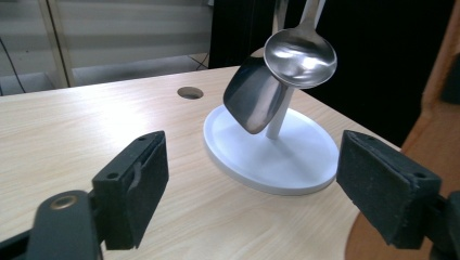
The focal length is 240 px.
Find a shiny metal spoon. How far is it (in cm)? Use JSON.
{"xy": [299, 54], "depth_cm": 22.2}
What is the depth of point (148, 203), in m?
0.077
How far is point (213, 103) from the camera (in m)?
0.434
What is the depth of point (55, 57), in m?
1.199
